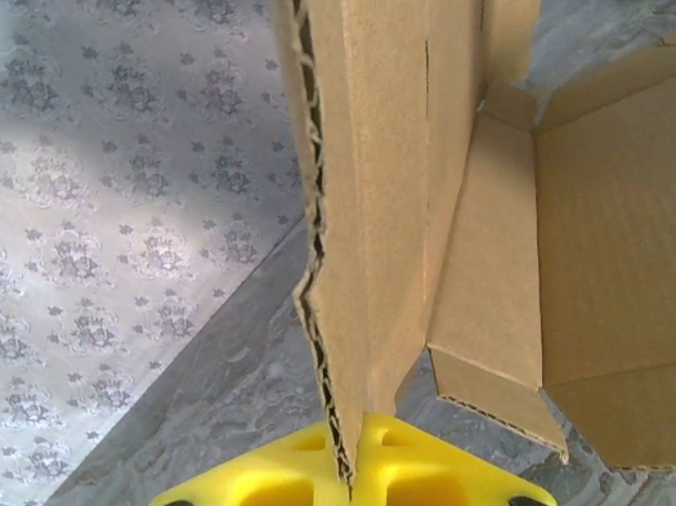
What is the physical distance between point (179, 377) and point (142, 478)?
0.11 m

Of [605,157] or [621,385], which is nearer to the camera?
[621,385]

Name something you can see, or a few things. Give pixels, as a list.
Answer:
- cardboard (385, 140)

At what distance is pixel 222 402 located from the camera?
0.49 meters

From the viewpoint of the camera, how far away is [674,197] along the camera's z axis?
0.24 meters

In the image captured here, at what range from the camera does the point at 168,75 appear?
1.636 feet

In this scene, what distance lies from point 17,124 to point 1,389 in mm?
288

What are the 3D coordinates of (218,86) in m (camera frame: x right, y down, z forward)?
(-0.123, -0.171, 0.521)

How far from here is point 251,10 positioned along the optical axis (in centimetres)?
50.8

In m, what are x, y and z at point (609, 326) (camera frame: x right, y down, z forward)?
(0.112, 0.030, 0.205)

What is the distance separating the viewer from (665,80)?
0.34 meters

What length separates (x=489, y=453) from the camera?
0.29m

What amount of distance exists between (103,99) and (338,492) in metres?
0.51

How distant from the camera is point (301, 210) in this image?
61.0cm

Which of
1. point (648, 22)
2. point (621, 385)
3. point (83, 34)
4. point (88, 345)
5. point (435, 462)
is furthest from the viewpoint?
point (88, 345)

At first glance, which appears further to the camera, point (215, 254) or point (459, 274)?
point (215, 254)

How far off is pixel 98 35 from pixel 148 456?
41.8 centimetres

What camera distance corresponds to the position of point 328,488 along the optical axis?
0.07m
